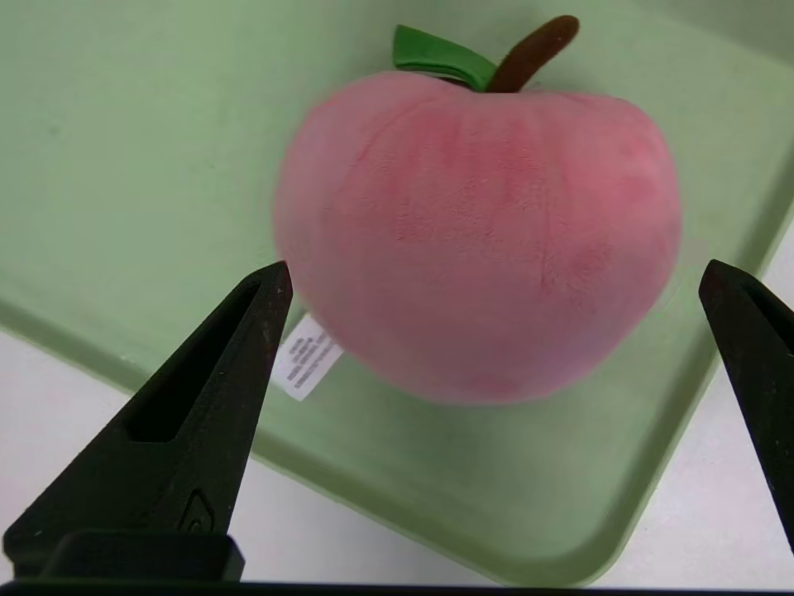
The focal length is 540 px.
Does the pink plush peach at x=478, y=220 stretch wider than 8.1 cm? Yes
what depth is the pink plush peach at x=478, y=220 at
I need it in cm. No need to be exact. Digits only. 13
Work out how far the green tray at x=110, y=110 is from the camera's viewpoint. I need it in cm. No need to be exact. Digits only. 23
